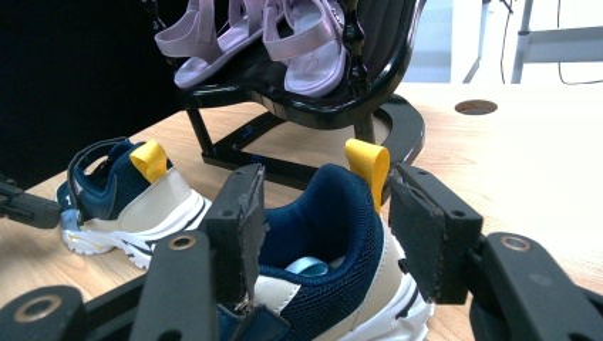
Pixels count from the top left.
Guess how far the collar at [334, 299] is from the lens. Answer in cm.
Answer: 13.6
Guess how far the spot at [258, 98] is from the lens. Answer in cm.
Answer: 30.1
Guess how far the spot at [125, 20] is from the lens. Answer in cm.
Answer: 110.3
Guess how far the spot at [306, 283] is from the lens. Answer in cm.
Answer: 13.1
Guess how far the spot at [521, 27] is from the lens. Answer in cm.
Answer: 136.6
Guess how far the spot at [232, 108] is from the lens. Answer in cm.
Answer: 60.0
